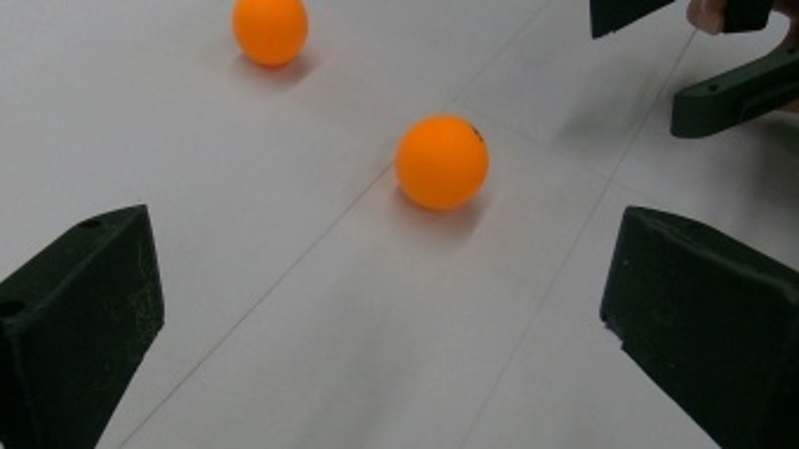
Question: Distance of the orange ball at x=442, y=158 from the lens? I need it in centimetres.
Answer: 21

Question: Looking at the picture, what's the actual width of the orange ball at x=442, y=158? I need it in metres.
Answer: 0.04

